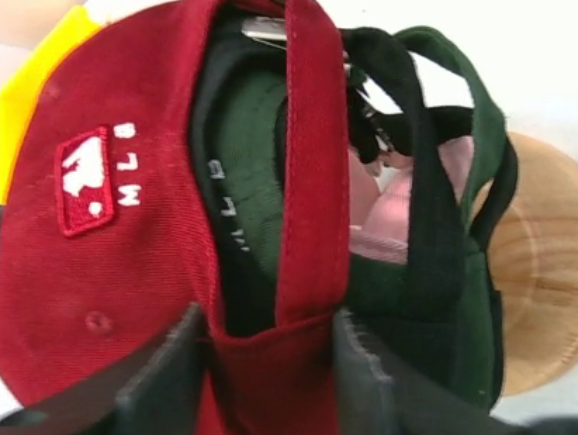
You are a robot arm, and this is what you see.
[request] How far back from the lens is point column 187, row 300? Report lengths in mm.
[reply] 140 mm.
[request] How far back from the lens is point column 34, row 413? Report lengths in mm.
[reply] 74 mm.
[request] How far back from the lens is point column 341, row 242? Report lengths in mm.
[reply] 137 mm.
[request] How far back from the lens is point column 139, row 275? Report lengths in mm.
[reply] 143 mm.
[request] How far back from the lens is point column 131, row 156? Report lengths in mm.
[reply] 147 mm.
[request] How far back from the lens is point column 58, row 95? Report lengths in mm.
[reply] 169 mm.
